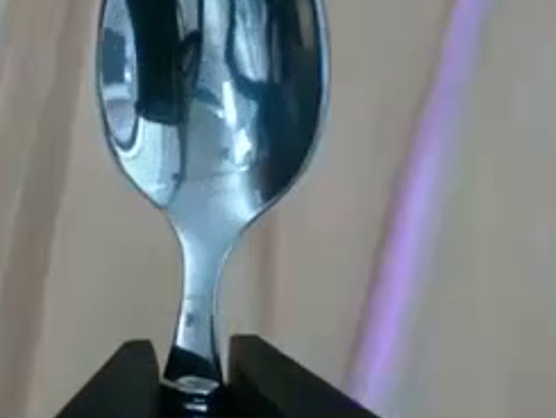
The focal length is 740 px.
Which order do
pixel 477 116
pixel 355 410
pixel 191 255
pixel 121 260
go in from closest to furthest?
pixel 355 410, pixel 191 255, pixel 121 260, pixel 477 116

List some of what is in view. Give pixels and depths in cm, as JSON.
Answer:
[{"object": "spoon", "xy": [207, 21], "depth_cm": 10.7}]

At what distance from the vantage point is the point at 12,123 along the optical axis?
0.161 m

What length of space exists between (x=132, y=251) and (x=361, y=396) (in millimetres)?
55

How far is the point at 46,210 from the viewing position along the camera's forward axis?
15.4 centimetres

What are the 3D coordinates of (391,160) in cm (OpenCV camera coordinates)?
(2.4, -1.1, 17.4)

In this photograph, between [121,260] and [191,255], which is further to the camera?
[121,260]

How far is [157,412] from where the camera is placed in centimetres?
8.0

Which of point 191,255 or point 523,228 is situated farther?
point 523,228

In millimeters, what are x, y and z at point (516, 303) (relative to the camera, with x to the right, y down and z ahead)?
(48, 20, 165)

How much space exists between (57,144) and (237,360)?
8.5 centimetres

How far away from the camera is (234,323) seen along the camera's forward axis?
0.500 feet

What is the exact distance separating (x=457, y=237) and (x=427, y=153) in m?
0.020

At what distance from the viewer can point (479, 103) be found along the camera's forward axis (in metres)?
0.183

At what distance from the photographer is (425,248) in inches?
6.56

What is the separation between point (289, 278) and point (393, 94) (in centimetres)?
5.2

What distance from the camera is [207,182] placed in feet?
0.358

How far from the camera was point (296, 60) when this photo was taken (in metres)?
0.110
